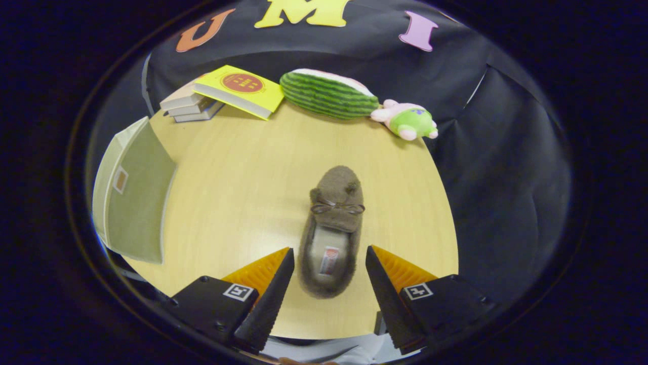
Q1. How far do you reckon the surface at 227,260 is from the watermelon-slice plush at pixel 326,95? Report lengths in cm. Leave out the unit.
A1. 46.4

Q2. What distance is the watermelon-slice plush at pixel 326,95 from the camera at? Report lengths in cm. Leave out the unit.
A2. 36.0

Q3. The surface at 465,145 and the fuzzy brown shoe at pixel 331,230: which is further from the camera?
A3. surface at 465,145

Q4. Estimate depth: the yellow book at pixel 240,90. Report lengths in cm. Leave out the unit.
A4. 32.6

